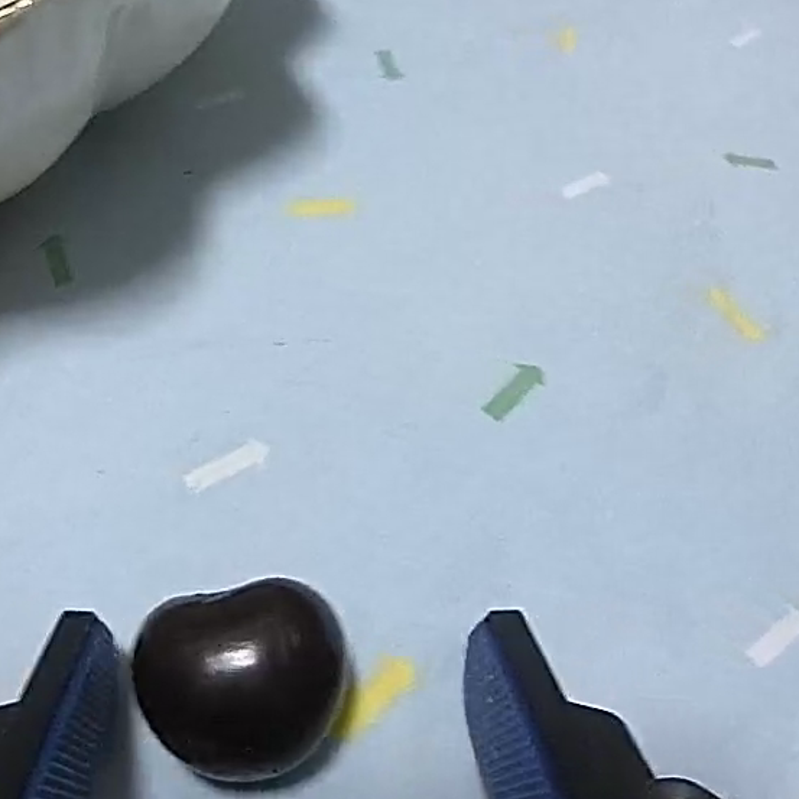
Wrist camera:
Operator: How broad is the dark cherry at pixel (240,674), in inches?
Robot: Probably around 1.1 in.
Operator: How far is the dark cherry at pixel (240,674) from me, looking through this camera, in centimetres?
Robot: Roughly 10.4 cm from the viewpoint.
